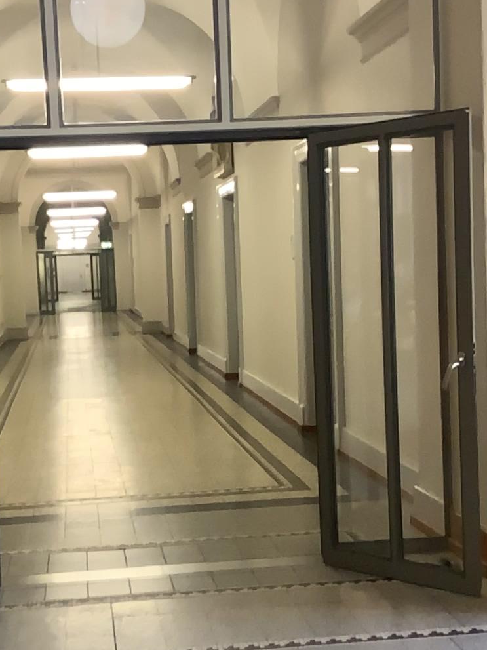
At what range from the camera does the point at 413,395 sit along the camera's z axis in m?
4.81

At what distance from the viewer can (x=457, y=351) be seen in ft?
15.0

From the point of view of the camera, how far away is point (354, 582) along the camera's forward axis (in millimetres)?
4783

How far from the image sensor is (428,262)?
15.5 ft

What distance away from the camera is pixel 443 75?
4982 mm

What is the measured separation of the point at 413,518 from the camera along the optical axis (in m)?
4.88
